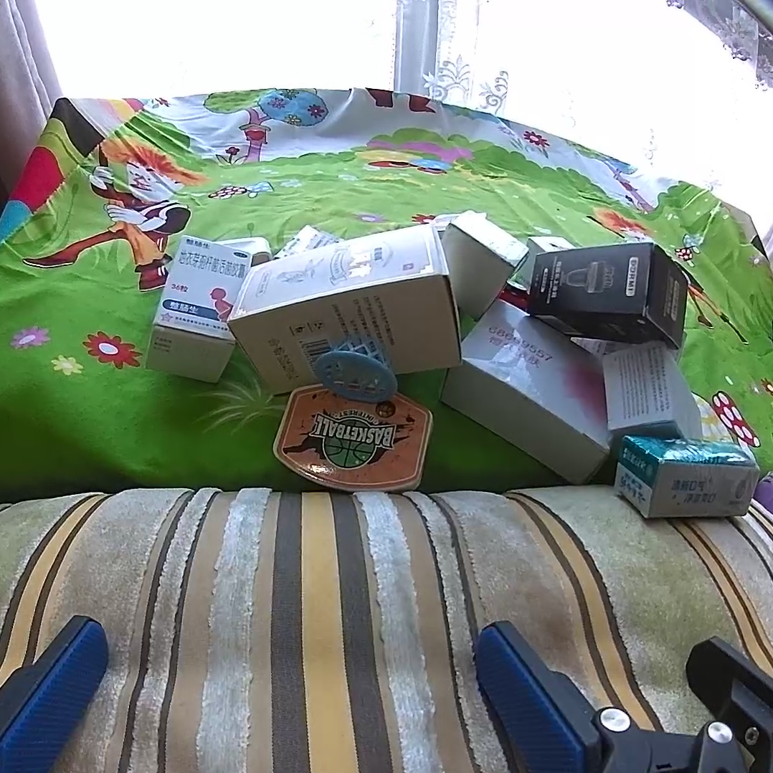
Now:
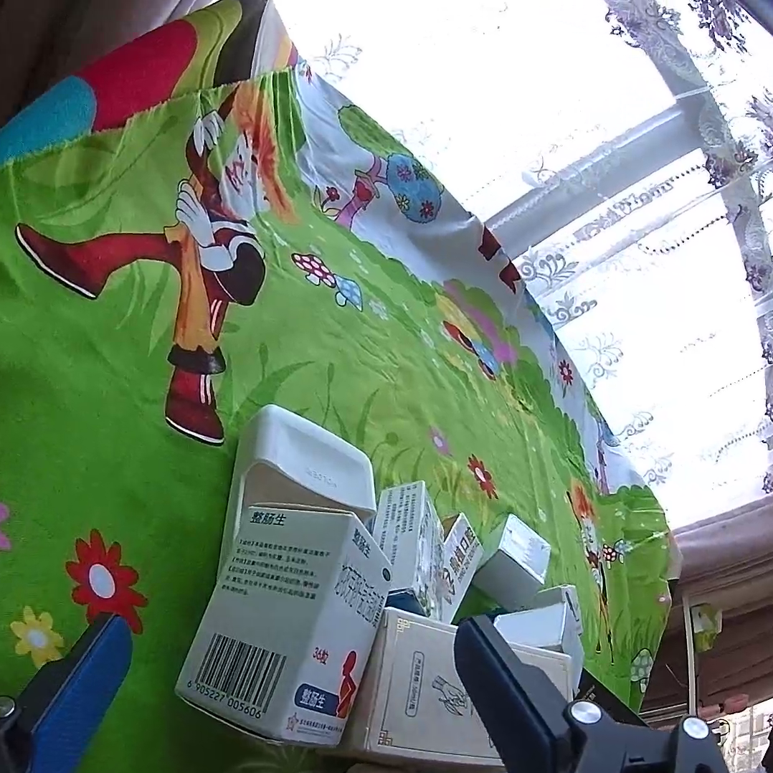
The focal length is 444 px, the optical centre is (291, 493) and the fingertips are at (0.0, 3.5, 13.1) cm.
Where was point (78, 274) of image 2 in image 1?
[62, 261]
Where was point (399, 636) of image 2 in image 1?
[255, 272]
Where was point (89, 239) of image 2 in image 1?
[63, 249]
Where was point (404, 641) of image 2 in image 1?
[258, 272]
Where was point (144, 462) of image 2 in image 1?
[129, 308]
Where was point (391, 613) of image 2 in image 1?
[252, 268]
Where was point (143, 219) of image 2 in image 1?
[92, 231]
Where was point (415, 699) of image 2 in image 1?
[264, 287]
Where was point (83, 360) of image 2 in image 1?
[75, 282]
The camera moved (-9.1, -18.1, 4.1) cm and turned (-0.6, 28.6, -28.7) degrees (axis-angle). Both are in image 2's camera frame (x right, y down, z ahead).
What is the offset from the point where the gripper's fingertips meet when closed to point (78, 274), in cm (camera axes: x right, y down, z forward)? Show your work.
Match in image 1: (62, 261)
Lens distortion: too large to triangulate
Estimated depth ≈ 12.6 cm
Right of the camera ≈ -7.3 cm
Down from the camera ≈ -7.5 cm
Offset = (right, down, depth) - fingertips = (-7.3, -7.5, 12.6) - (0.0, 3.5, 13.1) = (-7.3, -11.0, -0.5) cm
Between the fingers? no
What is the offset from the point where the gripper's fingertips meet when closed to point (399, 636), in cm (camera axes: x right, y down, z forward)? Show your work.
Match in image 1: (255, 272)
Lens distortion: too large to triangulate
Estimated depth ≈ 14.1 cm
Right of the camera ≈ 3.6 cm
Down from the camera ≈ 4.8 cm
Offset = (right, down, depth) - fingertips = (3.6, 4.8, 14.1) - (0.0, 3.5, 13.1) = (3.6, 1.3, 1.0) cm
Between the fingers? maybe
